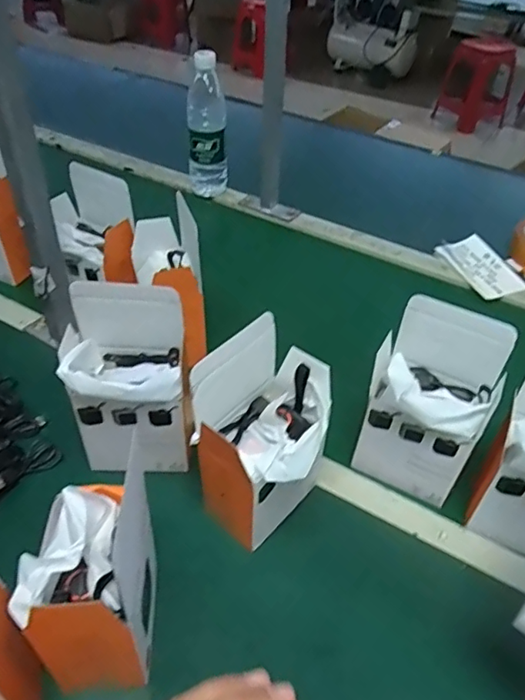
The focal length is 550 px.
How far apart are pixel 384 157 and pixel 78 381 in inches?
42.06

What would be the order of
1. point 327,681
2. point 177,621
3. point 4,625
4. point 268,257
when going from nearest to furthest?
point 4,625 < point 327,681 < point 177,621 < point 268,257

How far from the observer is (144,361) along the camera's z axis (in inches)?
19.97

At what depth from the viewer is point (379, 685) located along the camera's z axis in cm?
41.5

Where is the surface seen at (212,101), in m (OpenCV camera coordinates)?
(-0.078, -0.393, 0.864)

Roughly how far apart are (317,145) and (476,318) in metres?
0.905

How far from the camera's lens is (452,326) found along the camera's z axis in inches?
19.30

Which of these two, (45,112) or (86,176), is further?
(45,112)

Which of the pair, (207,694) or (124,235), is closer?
(207,694)

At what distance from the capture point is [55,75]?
1.508 metres

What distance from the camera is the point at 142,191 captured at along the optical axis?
1.006m

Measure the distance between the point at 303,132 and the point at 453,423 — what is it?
951 millimetres

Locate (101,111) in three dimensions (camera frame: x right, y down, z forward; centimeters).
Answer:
(-39.7, -59.1, 135.2)

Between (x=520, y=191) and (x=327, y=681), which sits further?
(x=520, y=191)

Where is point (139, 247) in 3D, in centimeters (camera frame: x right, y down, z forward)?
(-14.3, -11.9, 63.5)

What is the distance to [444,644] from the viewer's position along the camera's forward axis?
1.420 ft

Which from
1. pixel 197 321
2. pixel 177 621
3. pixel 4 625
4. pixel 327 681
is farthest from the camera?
pixel 197 321

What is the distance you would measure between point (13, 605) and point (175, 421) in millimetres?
201

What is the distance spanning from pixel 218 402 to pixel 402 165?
40.97 inches

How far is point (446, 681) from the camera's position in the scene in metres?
0.413

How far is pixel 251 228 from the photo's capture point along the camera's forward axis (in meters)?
1.004

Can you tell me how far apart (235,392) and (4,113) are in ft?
1.042

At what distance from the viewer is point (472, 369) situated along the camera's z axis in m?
0.489
